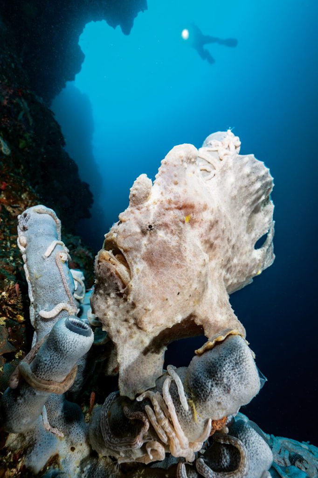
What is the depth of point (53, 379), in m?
0.217
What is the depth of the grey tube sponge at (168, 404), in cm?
21.1
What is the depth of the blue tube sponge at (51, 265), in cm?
33.7
